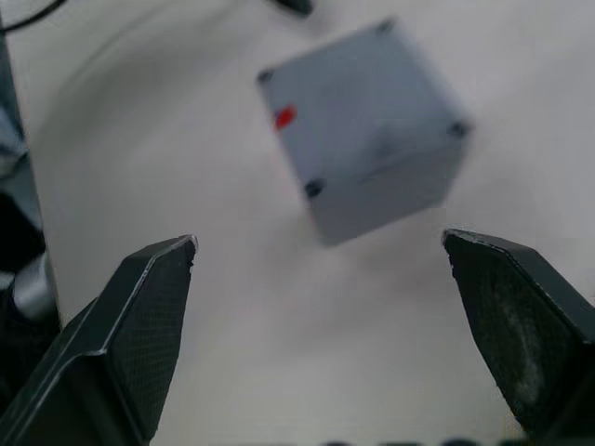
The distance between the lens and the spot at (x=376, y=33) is 0.164m.
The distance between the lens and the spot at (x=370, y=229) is 0.179m.
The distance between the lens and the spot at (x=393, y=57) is 0.157m.
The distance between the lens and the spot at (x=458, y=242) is 0.095m.
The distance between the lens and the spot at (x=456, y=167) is 0.154m.
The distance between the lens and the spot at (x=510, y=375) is 0.072m.
